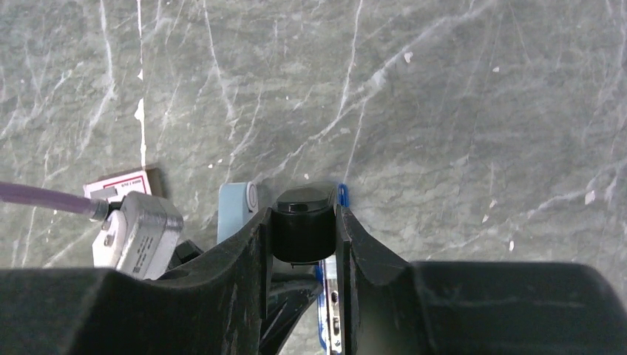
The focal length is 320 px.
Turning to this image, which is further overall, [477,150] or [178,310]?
[477,150]

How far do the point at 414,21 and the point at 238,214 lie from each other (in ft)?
0.756

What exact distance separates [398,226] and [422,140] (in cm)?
7.9

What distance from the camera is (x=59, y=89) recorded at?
0.327m

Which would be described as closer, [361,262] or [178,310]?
[178,310]

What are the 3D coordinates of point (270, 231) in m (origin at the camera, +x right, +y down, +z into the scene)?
(-0.021, 0.024, 0.138)

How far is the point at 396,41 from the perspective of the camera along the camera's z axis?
289 mm

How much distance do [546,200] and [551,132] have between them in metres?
0.059

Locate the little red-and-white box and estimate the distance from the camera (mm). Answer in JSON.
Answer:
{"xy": [122, 182], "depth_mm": 300}

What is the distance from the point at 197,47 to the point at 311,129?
0.457 ft

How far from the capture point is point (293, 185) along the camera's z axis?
29.8 centimetres

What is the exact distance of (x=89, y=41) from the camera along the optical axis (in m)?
0.324

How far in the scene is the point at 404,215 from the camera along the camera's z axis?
0.938ft

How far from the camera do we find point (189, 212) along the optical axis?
1.014 feet

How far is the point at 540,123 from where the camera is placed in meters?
0.274

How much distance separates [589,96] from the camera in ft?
0.885

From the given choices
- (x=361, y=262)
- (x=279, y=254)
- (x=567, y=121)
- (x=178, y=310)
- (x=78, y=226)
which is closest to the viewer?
(x=178, y=310)

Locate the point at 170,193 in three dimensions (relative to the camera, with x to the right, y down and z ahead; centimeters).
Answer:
(-14.5, 1.7, 31.2)
